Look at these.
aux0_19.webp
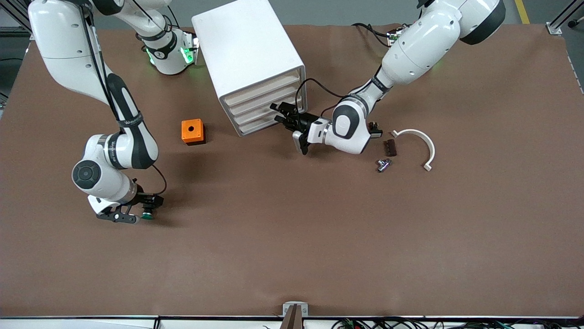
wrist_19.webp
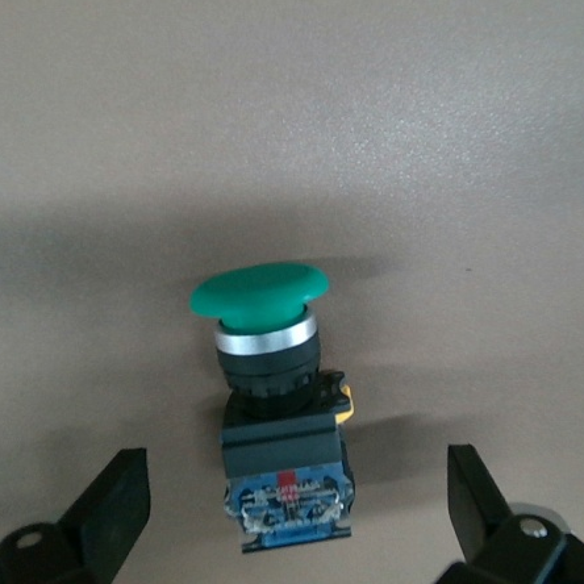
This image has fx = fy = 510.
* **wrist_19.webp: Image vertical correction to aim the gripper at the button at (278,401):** up
